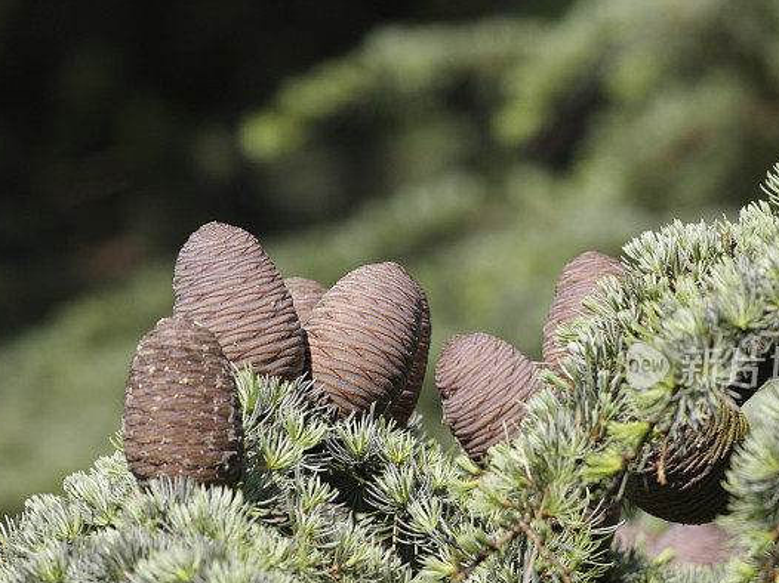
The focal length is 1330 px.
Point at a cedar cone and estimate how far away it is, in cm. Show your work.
Location: (182, 406)
Edge pixels: (171, 317), (193, 480)
Span in the image = √((193 - 171)² + (480 - 317)²) = 164 px
Actual span ≈ 8.0 cm
Depth = focal length × actual span / span in the image = 1330 × 8.0 / 164 = 64.9 cm
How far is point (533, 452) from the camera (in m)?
0.612
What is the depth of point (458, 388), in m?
0.726
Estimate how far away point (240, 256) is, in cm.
72.0
